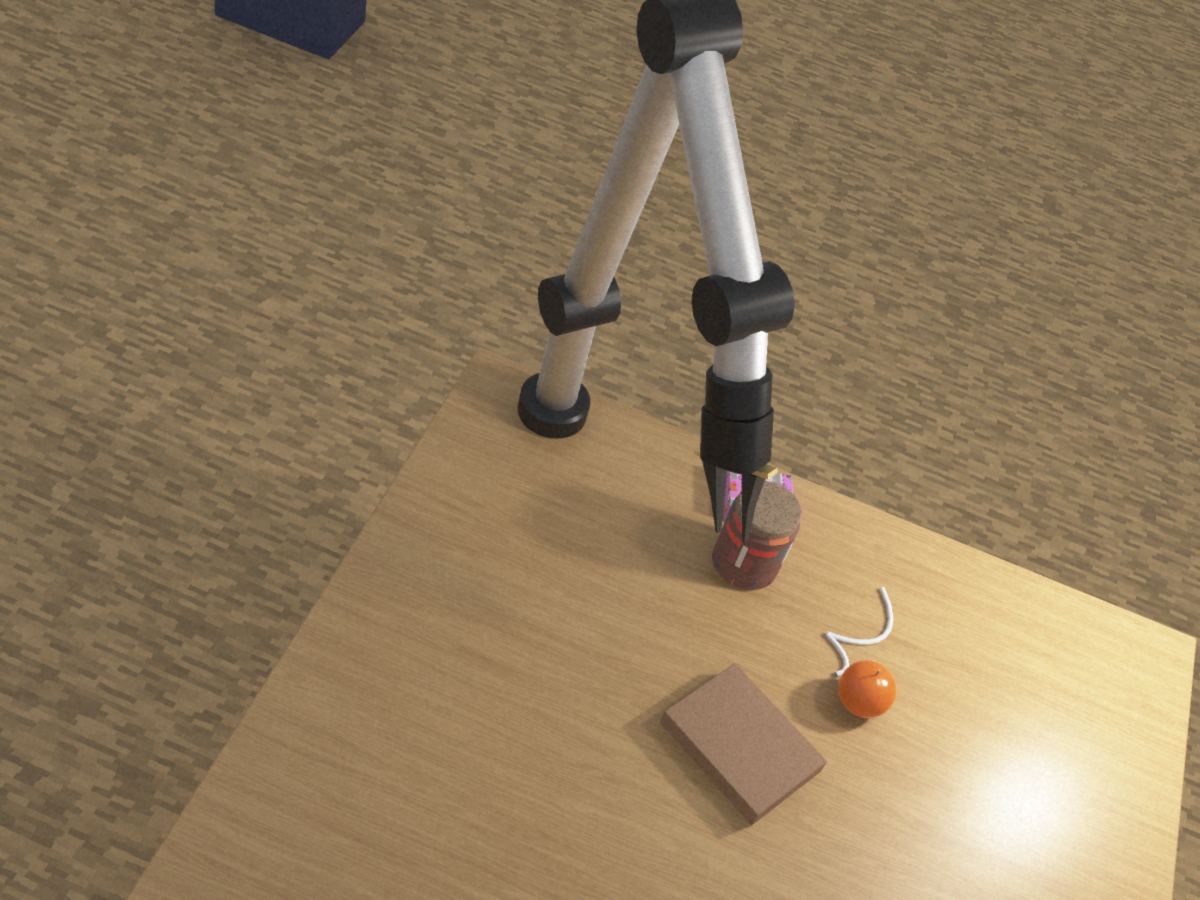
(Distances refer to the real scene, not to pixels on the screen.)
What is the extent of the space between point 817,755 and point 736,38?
2.418ft

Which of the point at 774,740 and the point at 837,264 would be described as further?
the point at 837,264

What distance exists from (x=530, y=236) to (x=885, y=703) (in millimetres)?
1625

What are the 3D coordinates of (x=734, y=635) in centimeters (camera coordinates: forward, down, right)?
(162.4, 21.0, 15.3)

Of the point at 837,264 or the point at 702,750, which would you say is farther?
the point at 837,264

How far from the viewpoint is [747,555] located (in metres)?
1.616

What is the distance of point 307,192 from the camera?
2.898 meters

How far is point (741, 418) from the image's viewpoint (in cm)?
137.7

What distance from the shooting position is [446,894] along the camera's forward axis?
1.368m

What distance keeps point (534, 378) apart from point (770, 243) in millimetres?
1415

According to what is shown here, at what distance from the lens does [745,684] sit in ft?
5.098

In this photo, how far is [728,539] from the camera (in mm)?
1627

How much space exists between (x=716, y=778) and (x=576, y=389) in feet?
1.651

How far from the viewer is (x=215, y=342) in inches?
102.16

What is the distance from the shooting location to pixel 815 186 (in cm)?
322.6

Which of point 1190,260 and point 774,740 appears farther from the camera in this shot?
point 1190,260

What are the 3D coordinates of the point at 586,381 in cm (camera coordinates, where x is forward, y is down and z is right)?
(270.5, -13.0, -2.6)
